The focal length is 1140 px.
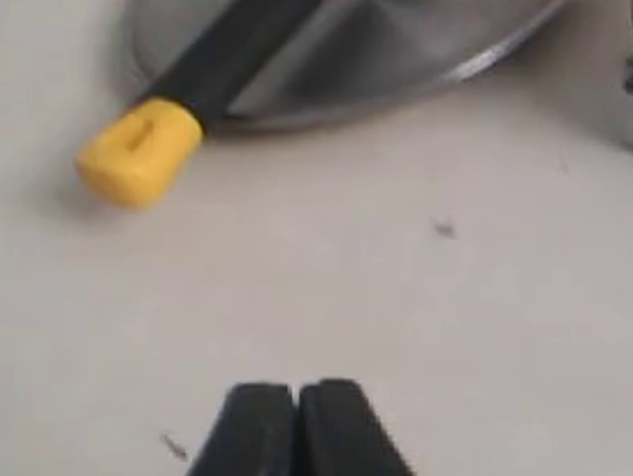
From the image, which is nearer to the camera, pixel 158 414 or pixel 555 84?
pixel 158 414

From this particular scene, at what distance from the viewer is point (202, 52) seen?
404mm

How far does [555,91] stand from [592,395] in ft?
0.394

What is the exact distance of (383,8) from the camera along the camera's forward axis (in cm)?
44.9

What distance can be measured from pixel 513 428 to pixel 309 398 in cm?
19.9

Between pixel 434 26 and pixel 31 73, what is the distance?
0.189m

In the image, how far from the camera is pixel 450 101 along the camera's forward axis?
0.398m

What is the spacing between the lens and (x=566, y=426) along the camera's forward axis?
0.299 meters

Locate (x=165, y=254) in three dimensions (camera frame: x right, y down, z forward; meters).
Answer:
(-0.052, 0.006, 0.393)

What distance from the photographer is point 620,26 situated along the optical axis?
395 millimetres

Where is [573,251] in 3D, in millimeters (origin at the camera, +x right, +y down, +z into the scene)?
(74, 4, 335)

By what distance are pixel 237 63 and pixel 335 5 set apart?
7.5 cm

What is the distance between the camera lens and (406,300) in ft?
1.131

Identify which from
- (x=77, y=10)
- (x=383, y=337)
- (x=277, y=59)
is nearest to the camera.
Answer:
(x=383, y=337)

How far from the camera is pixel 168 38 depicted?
0.465m

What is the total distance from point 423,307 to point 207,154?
0.396ft

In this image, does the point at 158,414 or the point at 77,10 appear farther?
the point at 77,10

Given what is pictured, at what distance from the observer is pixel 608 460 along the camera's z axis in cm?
28.9

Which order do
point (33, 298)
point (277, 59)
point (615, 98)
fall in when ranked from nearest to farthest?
1. point (615, 98)
2. point (33, 298)
3. point (277, 59)

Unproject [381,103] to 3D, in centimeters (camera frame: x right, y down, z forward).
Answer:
(2.2, -4.6, 38.8)

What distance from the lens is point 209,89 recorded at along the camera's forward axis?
397 millimetres

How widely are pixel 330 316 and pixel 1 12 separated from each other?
0.292m

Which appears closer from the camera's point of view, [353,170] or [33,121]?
[353,170]
